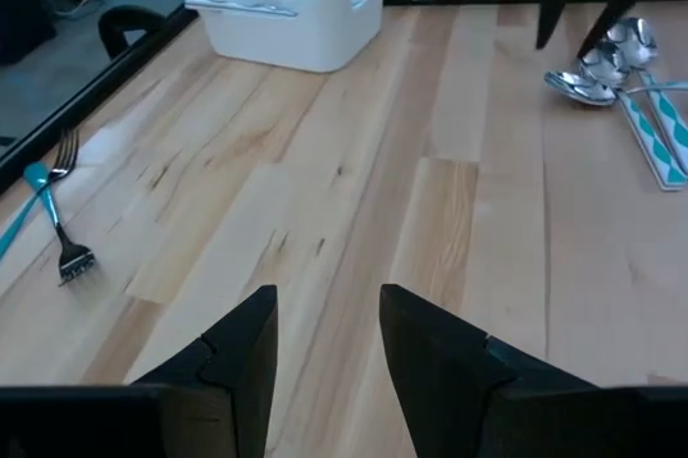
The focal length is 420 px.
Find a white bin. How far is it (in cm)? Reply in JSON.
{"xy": [308, 37], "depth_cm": 41.7}
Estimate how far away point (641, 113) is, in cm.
32.5
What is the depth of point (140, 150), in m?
0.400
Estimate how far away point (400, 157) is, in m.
0.335
